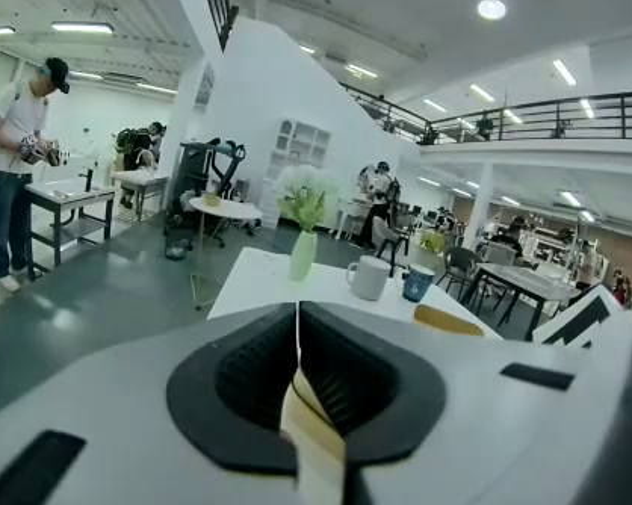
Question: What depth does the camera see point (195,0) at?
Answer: 1.21 meters

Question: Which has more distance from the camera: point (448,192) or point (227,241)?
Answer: Point (448,192)

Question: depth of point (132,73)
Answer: 2.90 meters

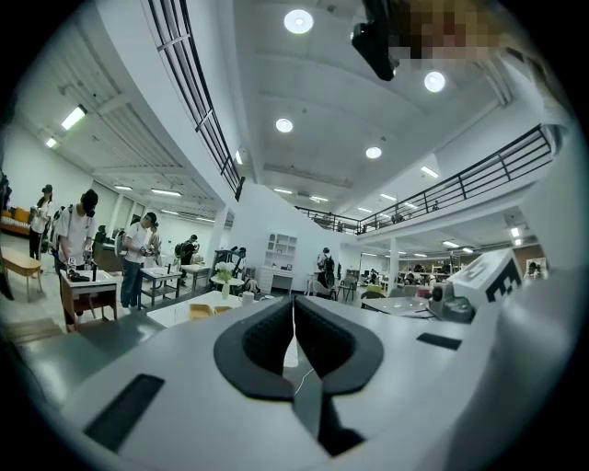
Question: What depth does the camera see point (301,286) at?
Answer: 4.36 meters

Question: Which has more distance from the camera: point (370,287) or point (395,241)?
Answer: Point (370,287)

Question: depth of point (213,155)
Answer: 2.72 meters

